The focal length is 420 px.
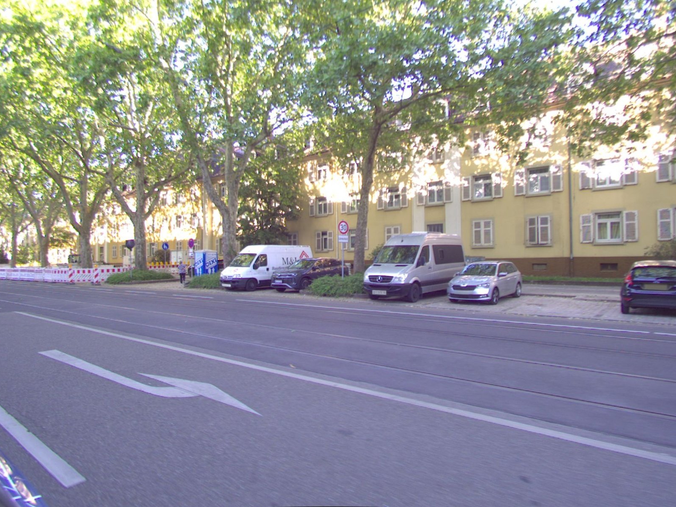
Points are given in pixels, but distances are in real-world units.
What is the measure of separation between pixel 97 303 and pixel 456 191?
21818 millimetres

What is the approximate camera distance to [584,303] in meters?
15.0

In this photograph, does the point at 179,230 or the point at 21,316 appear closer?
the point at 21,316

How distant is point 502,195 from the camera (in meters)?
26.5

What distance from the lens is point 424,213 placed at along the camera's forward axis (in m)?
29.8

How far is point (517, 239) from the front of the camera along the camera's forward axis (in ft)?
85.2

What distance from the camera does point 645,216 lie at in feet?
72.5

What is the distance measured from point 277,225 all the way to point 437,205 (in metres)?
15.8

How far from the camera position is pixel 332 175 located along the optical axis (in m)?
35.1

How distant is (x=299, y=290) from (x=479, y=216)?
14073 millimetres

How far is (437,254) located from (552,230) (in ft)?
37.5

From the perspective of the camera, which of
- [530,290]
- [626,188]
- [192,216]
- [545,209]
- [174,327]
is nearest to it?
[174,327]

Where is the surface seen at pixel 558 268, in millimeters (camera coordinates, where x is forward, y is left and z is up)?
(24511, -12730, -855)

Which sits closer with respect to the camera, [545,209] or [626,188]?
[626,188]

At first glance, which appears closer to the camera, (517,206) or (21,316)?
(21,316)

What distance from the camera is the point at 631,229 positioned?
22.4m

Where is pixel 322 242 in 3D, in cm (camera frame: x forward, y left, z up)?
(3594, 134, 92)

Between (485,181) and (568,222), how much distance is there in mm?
5740

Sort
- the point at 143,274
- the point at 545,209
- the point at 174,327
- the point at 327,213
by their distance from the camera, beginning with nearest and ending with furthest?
the point at 174,327 → the point at 545,209 → the point at 143,274 → the point at 327,213

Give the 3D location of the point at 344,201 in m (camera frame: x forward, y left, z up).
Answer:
(34.18, -0.53, 4.09)

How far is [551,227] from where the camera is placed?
24771 millimetres

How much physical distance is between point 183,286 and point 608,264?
2586 centimetres

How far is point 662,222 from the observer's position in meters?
21.6
